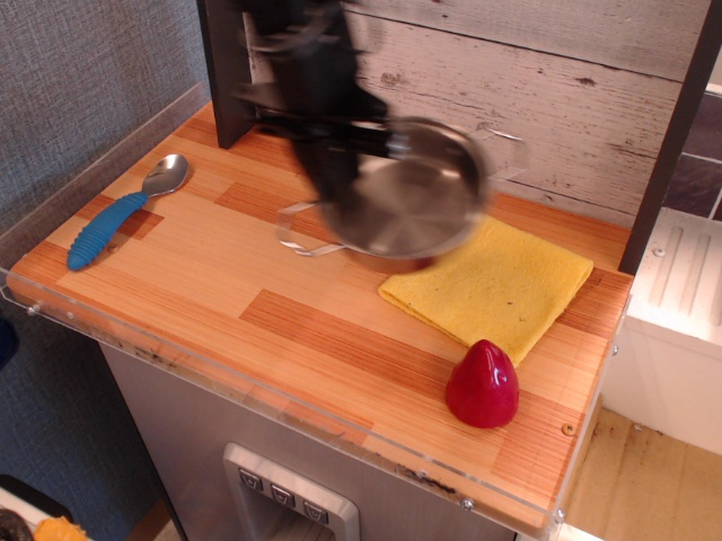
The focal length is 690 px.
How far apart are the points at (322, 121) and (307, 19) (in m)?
0.065
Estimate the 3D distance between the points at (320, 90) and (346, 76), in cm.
2.4
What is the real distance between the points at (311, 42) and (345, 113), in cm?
3.9
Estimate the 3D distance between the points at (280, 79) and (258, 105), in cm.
5.0
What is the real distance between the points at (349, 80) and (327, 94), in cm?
1.8
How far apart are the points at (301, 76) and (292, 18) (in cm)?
3.0
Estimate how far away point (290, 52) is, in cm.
34.3
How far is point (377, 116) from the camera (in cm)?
35.4
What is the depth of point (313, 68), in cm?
35.6
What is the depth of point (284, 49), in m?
0.337
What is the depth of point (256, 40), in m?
0.344
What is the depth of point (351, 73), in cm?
38.3
